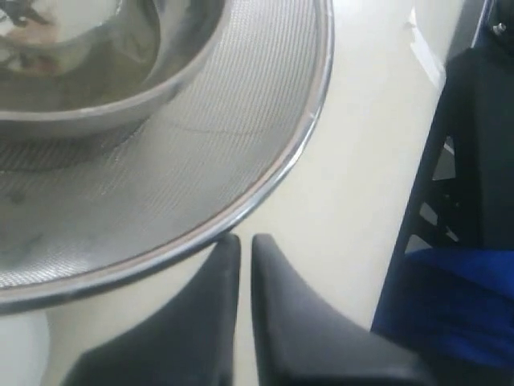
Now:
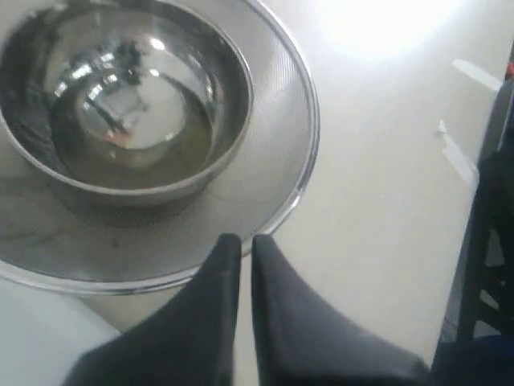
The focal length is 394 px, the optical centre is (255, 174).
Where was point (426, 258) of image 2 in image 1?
[386, 164]
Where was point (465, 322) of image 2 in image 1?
[401, 236]
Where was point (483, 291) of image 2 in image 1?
[424, 204]
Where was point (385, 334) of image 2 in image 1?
[338, 247]
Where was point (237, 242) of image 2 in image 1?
on the gripper
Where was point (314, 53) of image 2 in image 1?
out of view
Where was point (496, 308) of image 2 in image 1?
[434, 222]
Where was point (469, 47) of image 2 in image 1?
out of view
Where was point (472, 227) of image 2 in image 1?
[427, 136]
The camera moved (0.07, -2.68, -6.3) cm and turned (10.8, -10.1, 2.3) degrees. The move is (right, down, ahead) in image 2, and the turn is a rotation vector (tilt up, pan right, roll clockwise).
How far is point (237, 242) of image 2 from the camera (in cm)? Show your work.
Same point in image 1: it moves with the camera, so can't triangulate
Depth by eye: about 11.1 cm
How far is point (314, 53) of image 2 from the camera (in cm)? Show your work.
Same point in image 1: out of view, so can't triangulate
Depth by eye: about 35.6 cm
